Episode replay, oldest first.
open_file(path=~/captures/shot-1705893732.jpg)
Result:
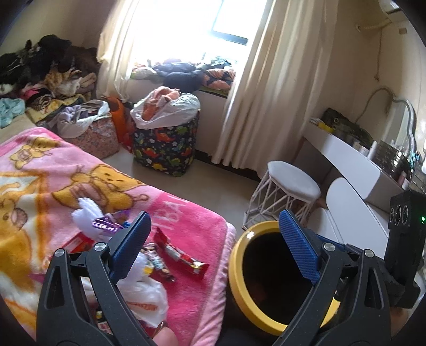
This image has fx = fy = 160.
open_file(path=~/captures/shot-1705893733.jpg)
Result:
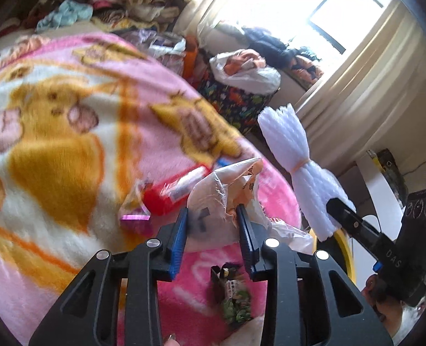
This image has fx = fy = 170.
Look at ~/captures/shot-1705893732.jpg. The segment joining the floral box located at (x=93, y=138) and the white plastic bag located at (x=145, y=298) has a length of 1276 mm.
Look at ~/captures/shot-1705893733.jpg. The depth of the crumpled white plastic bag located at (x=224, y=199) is 106 mm.
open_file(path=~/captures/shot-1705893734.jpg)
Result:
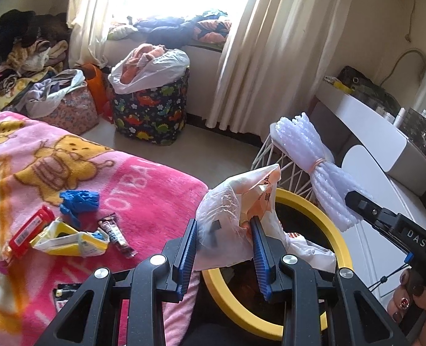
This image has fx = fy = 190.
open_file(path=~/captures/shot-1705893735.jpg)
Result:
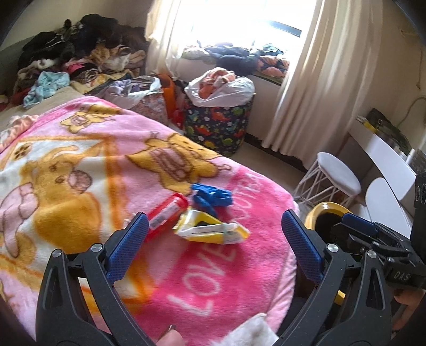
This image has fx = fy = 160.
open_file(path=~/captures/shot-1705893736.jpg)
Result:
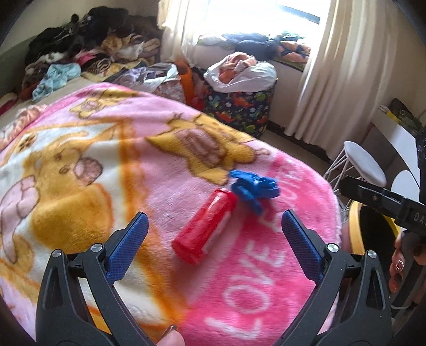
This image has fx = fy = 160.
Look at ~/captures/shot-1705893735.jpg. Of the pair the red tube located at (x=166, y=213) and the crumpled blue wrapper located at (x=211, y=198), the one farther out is the crumpled blue wrapper.
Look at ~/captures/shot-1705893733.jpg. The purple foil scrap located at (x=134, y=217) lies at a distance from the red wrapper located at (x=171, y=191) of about 56 mm.
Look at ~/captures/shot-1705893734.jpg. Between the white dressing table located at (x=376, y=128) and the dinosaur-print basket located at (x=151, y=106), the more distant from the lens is the dinosaur-print basket.
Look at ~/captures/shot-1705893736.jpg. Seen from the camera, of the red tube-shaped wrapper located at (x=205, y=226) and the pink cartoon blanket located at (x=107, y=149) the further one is the pink cartoon blanket.
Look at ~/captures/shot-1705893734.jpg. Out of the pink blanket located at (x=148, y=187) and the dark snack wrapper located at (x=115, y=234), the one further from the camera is the pink blanket.
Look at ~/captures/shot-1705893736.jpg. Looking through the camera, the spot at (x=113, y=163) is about 217 mm away.
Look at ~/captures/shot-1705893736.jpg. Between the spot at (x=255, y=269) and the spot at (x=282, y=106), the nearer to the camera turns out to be the spot at (x=255, y=269).
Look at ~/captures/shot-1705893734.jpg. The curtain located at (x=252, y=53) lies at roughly 1007 mm from the camera.
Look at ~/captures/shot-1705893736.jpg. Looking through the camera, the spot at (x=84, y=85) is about 627 mm away.
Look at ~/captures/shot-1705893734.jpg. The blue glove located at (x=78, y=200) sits 215 mm from the camera.
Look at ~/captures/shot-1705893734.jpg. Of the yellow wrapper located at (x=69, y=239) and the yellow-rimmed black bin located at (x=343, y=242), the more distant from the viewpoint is the yellow-rimmed black bin.
